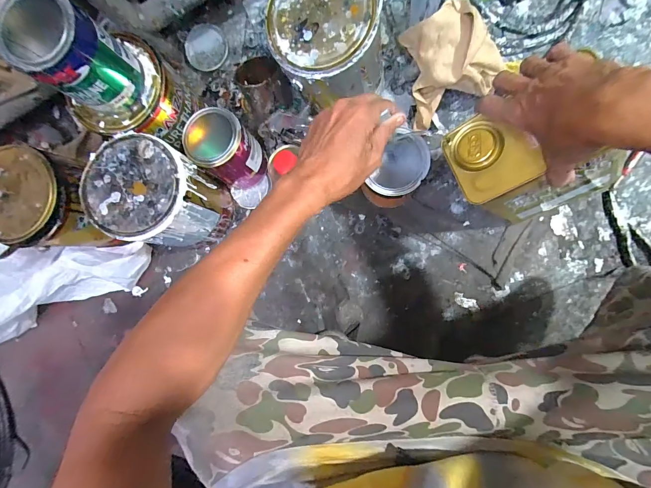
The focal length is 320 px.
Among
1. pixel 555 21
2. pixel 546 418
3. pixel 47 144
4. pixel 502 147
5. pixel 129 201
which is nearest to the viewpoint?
pixel 546 418

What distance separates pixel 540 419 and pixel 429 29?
1.766 ft

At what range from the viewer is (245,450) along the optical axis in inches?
12.00

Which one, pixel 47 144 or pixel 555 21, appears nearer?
pixel 555 21

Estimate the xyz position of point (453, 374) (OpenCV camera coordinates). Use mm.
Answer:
(124, 127, 312)

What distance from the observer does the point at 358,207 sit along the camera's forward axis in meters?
0.640

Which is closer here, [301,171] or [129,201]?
[301,171]

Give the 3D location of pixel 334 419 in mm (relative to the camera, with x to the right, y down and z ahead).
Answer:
(8, 160, 293)

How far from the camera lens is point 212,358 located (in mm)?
263

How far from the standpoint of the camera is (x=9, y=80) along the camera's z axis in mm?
588

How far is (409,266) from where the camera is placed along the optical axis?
63.6cm

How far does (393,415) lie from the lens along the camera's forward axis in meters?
0.293

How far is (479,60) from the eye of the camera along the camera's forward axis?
510 mm

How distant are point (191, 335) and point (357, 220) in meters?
0.448

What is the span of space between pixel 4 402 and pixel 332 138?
1.048 meters

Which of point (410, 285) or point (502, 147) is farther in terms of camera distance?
point (410, 285)

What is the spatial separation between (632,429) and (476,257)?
35.8cm

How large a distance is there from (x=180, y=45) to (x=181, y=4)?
0.461 ft

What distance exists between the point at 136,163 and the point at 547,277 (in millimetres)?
743

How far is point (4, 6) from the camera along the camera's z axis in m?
0.374

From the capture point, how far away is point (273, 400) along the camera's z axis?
0.991 ft

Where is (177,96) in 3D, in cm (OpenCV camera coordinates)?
(-25.0, -24.9, 54.3)

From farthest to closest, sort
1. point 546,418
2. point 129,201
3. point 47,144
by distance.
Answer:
point 47,144 → point 129,201 → point 546,418
